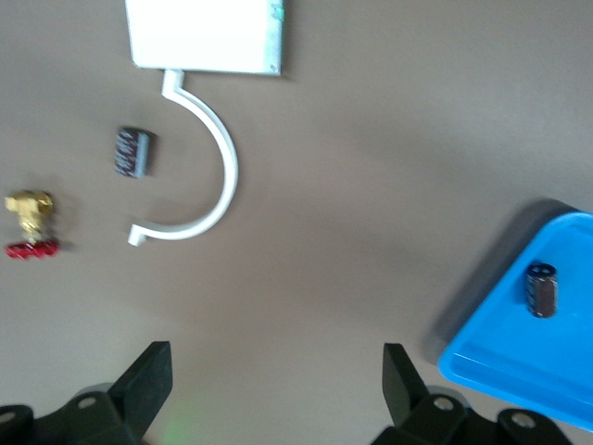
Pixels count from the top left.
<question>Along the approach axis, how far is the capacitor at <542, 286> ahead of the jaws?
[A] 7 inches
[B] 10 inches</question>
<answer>[B] 10 inches</answer>
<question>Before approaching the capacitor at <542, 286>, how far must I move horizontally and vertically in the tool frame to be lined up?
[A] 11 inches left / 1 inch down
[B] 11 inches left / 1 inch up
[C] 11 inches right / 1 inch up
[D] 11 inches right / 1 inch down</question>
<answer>[D] 11 inches right / 1 inch down</answer>
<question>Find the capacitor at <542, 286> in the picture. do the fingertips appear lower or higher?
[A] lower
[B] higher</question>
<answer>[A] lower</answer>
